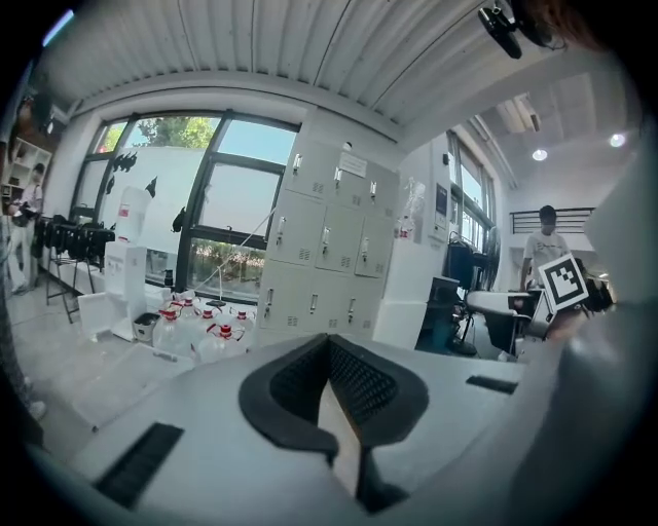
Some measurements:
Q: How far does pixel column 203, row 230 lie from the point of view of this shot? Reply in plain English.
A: It's 1.35 m away.
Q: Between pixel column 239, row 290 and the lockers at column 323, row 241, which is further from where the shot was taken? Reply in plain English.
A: pixel column 239, row 290
